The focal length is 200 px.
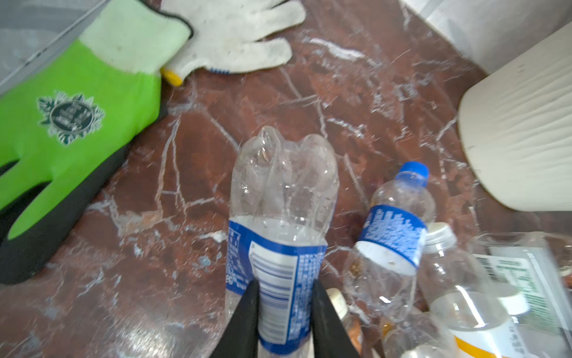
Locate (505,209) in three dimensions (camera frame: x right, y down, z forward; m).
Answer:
(0.355, 0.045, 0.328)

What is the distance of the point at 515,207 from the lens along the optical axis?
322 millimetres

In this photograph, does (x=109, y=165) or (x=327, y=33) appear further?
(x=327, y=33)

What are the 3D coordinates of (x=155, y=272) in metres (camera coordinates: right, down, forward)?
(-0.113, 0.075, 0.174)

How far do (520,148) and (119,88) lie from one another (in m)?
0.468

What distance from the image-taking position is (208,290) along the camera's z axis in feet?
0.598

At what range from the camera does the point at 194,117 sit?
0.212 metres

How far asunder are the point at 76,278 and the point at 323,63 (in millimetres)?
333

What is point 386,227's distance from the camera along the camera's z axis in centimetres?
19.2

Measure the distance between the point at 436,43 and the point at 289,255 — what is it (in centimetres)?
47.2

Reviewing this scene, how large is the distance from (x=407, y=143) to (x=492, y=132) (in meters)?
0.124

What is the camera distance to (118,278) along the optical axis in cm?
16.6

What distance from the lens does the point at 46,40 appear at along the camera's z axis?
8.94 inches

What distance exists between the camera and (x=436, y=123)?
322 millimetres

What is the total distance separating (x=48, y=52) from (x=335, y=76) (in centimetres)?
34.5

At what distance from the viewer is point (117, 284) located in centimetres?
16.5

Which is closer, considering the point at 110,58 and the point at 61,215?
the point at 61,215

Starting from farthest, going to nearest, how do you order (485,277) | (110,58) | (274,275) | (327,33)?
(327,33) → (485,277) → (110,58) → (274,275)

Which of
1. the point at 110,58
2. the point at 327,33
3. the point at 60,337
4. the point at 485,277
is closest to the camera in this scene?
the point at 60,337

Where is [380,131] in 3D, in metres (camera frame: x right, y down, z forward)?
(0.132, -0.062, 0.283)

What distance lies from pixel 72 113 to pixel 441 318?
0.373m

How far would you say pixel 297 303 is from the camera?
0.080 meters
